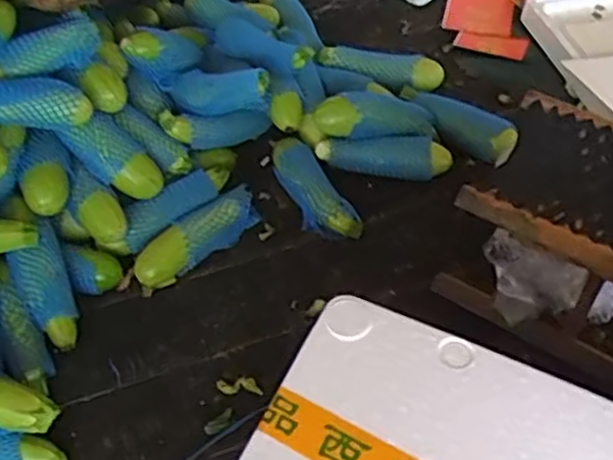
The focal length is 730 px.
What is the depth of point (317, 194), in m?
1.147
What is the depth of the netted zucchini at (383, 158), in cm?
119.8
